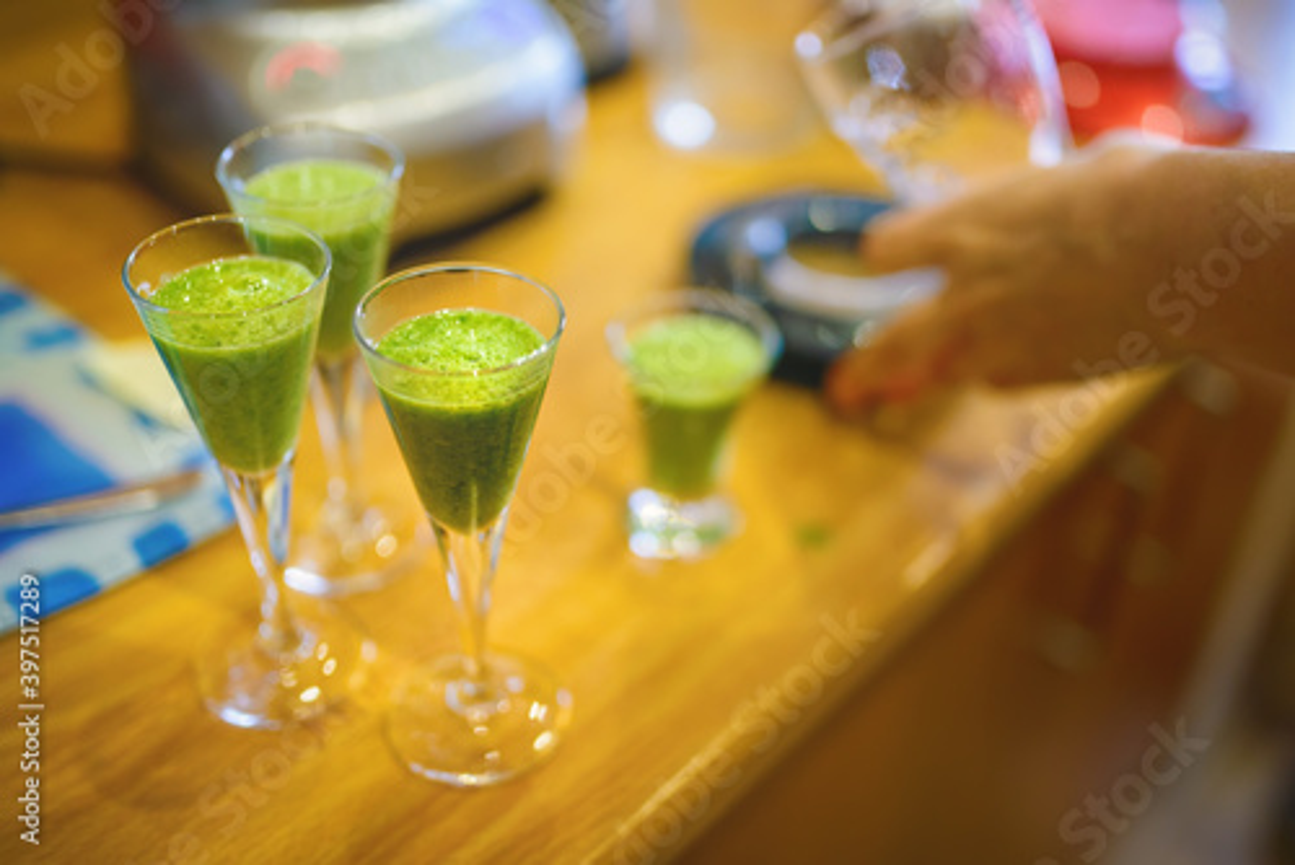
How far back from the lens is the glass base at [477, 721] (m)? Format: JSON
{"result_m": 0.551}
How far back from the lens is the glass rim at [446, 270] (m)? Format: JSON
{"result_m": 0.506}
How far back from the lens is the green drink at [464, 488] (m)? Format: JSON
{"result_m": 0.507}
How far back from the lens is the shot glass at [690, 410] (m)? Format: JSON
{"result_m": 0.604}
